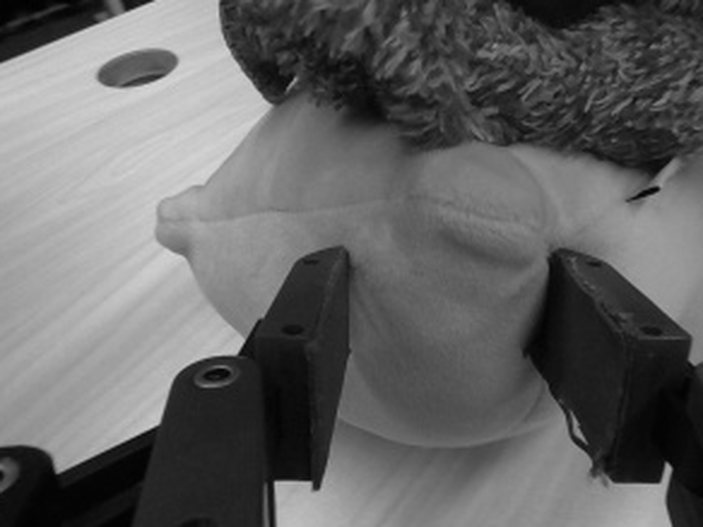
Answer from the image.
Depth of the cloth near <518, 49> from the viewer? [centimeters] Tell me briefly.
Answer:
Roughly 9.5 centimetres from the viewpoint.
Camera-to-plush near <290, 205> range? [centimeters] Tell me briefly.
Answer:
Maybe 11.0 centimetres.
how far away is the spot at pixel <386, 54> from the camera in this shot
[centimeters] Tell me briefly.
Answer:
The camera is 9.4 centimetres from the spot at pixel <386, 54>.
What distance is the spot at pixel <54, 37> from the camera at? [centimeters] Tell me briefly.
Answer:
Looks like 190.4 centimetres.
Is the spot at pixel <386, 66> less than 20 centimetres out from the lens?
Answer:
yes
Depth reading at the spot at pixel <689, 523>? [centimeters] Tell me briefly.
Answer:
6.2 centimetres from the camera.
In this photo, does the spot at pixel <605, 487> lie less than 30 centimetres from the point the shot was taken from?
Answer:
yes
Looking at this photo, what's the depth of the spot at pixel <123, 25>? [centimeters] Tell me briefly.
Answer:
About 39.3 centimetres from the camera.
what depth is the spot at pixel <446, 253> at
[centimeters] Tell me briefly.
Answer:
Depth: 8.7 centimetres.
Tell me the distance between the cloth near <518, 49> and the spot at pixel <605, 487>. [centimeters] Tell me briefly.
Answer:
Approximately 12.4 centimetres.
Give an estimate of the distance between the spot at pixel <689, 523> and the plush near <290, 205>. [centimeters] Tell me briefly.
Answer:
Best guess: 8.6 centimetres.
